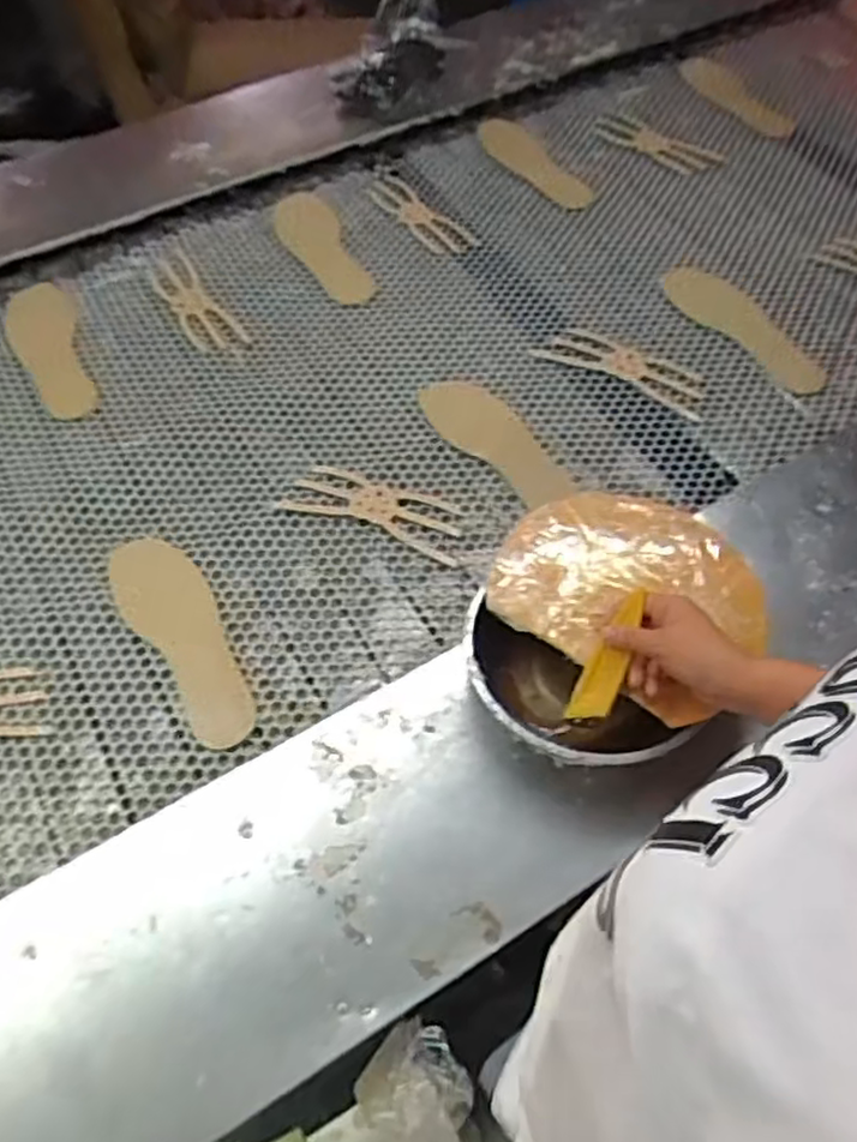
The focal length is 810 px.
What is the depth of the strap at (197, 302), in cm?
109.6
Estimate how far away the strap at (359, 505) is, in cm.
90.3
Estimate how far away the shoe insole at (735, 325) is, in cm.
103.2
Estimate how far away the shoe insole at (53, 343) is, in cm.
105.0
